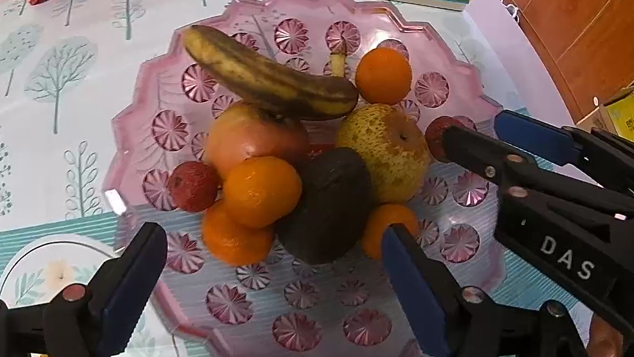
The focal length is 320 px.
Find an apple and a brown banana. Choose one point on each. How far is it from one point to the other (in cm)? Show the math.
Apple: at (253, 135), depth ≈ 19.0 cm
Brown banana: at (268, 77), depth ≈ 18.1 cm
Gap across the image ≈ 3.4 cm
Depth gap = 19.0 - 18.1 = 0.9 cm
Distance = sqrt(gap across the image^2 + depth gap^2) = sqrt(3.4^2 + 0.9^2) = 3.5 cm
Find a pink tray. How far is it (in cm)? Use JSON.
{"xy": [470, 113], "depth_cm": 21.2}
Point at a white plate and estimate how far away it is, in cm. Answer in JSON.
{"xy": [25, 270], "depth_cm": 20.8}
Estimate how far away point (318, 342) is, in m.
0.154
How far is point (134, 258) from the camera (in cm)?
9.1
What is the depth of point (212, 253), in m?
0.181
